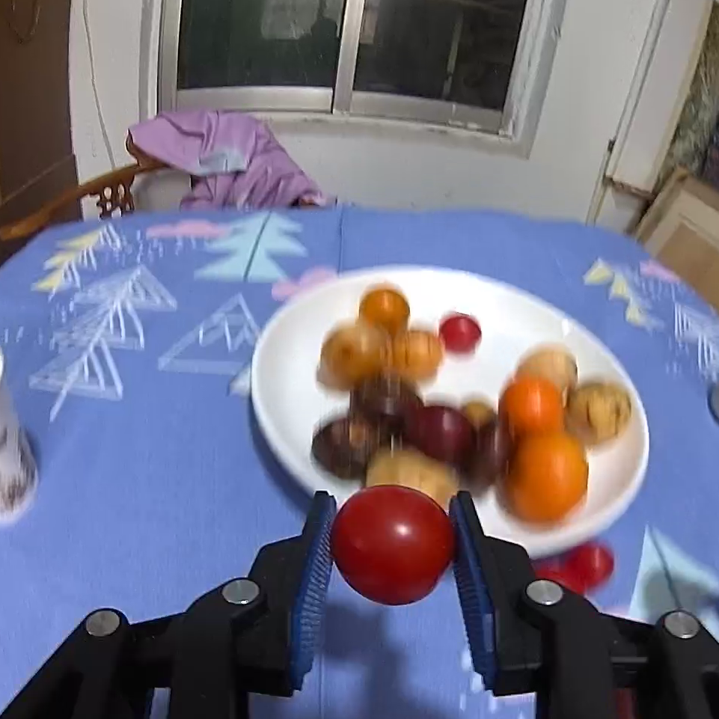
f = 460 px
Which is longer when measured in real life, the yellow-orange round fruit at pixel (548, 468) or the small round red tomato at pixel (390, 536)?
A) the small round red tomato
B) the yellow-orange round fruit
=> B) the yellow-orange round fruit
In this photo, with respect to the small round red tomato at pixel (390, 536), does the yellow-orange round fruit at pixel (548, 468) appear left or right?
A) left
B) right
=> B) right
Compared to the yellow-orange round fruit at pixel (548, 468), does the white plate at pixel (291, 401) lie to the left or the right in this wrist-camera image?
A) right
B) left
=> B) left
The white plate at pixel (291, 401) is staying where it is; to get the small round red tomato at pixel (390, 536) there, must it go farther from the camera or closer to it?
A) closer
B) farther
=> B) farther
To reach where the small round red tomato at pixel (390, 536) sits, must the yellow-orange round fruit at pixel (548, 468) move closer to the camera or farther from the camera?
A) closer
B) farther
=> A) closer
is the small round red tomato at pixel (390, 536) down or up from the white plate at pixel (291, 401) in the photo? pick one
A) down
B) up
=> A) down
